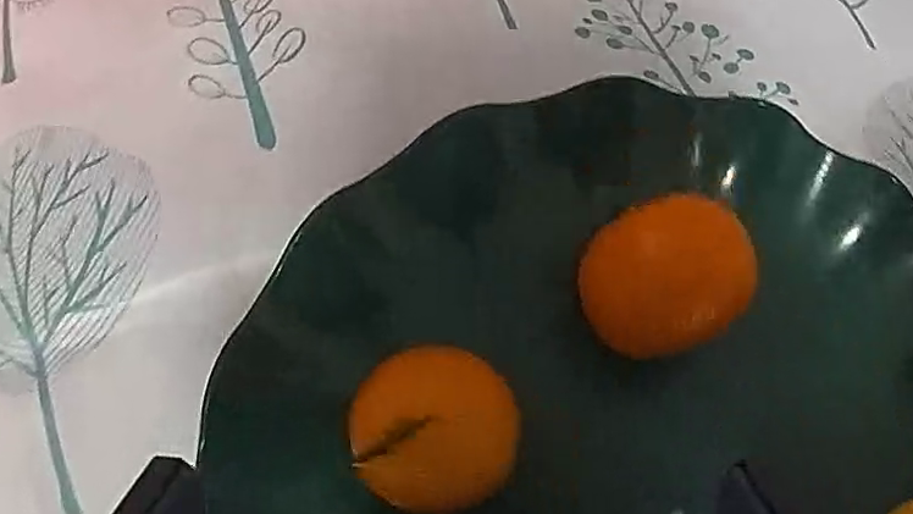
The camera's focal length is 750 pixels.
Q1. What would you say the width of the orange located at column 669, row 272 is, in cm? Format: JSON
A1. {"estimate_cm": 4.7}

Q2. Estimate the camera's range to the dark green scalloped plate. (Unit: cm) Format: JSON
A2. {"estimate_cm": 19.7}

